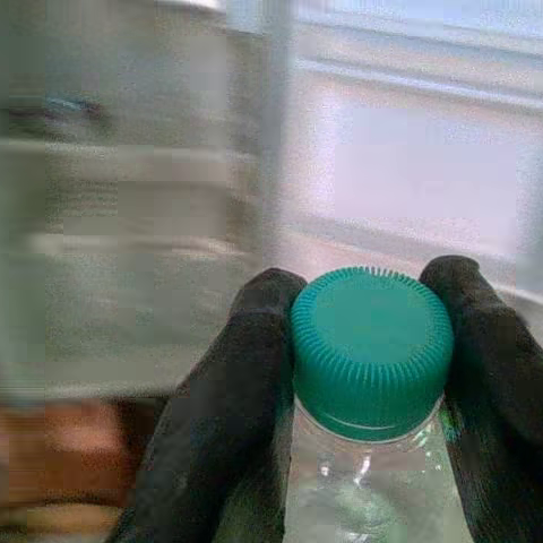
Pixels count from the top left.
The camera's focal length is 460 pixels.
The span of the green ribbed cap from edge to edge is 1.0 inches.
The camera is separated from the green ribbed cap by 3.1 inches.
